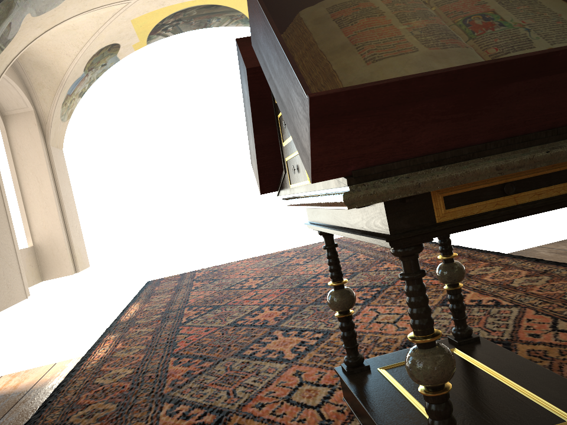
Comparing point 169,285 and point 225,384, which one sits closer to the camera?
point 225,384

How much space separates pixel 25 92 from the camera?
1585cm

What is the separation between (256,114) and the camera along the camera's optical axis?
2.50 m

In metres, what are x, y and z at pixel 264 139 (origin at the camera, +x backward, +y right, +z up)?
(-2.63, -0.10, 0.37)

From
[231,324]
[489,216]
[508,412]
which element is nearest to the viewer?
[489,216]

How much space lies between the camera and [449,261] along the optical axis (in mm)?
2851

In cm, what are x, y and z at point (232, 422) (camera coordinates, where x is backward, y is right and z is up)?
(-290, -28, -117)

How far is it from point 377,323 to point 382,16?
10.2 feet

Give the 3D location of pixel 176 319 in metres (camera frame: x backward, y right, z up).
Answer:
(-6.03, -1.24, -1.24)

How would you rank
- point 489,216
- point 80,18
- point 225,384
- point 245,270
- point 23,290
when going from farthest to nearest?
point 80,18, point 23,290, point 245,270, point 225,384, point 489,216

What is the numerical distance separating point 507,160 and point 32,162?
17.1 meters

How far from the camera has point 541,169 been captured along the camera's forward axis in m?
1.60

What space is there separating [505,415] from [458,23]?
1.46 metres

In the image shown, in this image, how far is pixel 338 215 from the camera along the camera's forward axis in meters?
2.14

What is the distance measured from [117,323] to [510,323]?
474cm

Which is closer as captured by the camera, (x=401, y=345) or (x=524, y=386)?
(x=524, y=386)

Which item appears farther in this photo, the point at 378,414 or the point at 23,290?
the point at 23,290

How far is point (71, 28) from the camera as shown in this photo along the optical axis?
48.6 feet

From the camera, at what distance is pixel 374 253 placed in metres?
7.79

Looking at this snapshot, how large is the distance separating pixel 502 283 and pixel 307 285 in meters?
2.46

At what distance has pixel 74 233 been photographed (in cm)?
1744

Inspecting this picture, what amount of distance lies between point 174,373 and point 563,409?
9.27 ft

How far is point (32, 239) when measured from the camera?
642 inches
